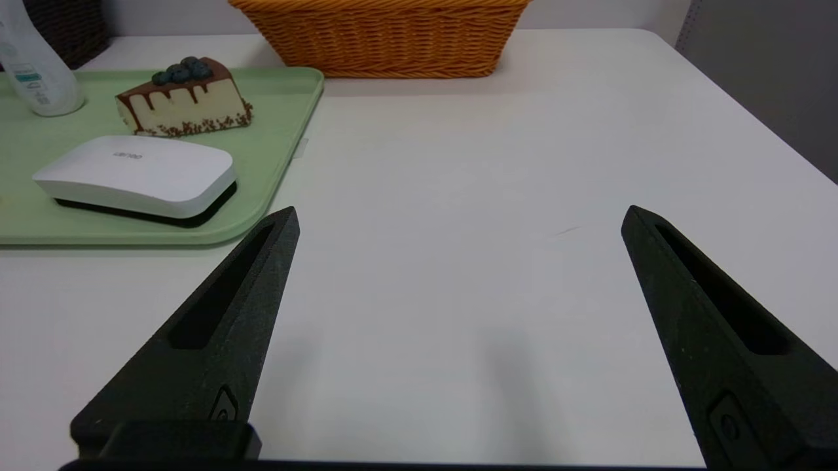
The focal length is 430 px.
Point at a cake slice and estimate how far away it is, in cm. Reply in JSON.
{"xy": [184, 103], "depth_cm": 35.0}
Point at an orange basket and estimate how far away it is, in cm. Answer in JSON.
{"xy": [353, 38], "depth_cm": 41.3}
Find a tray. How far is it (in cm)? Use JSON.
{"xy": [283, 90], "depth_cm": 42.5}
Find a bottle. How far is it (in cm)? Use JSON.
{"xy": [42, 77], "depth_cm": 37.9}
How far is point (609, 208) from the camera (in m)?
0.285
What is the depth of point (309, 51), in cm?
43.1
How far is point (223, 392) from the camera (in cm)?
7.4
